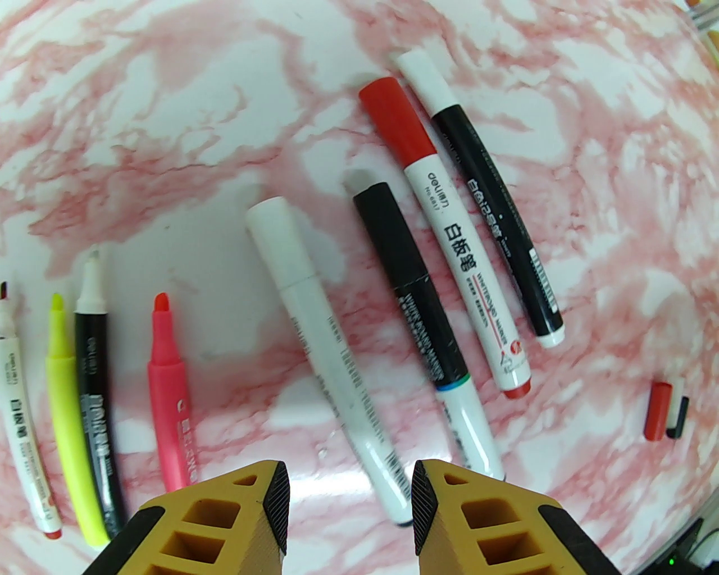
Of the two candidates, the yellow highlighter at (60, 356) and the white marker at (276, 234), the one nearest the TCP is the white marker.
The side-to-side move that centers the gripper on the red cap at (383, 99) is 2.3 centimeters right.
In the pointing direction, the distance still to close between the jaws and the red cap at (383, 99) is 9.4 centimeters.
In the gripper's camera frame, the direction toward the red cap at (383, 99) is up.
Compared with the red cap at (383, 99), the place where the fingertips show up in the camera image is lower.
